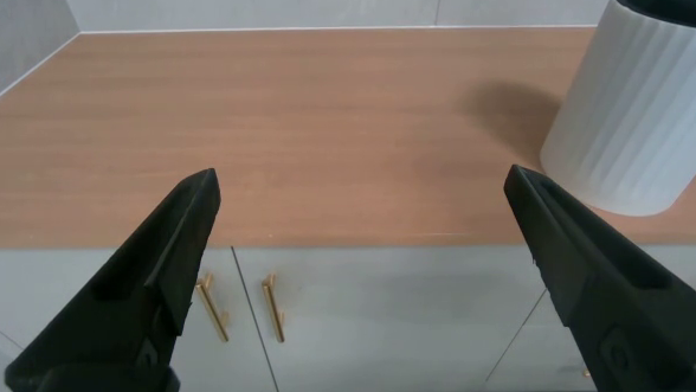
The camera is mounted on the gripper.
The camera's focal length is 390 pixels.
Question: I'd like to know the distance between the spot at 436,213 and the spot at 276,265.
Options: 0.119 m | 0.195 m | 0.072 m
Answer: 0.195 m

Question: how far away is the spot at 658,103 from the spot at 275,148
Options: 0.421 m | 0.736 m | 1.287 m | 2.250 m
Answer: 0.421 m

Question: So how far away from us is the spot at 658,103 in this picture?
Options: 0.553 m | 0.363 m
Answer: 0.363 m

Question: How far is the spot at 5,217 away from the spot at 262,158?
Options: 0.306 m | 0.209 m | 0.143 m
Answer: 0.306 m

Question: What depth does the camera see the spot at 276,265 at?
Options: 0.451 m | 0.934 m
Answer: 0.451 m

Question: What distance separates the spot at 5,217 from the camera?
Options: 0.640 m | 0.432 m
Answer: 0.432 m

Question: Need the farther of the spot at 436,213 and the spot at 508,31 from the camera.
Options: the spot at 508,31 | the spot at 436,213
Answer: the spot at 508,31

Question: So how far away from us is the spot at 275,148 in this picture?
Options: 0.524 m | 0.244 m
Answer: 0.524 m

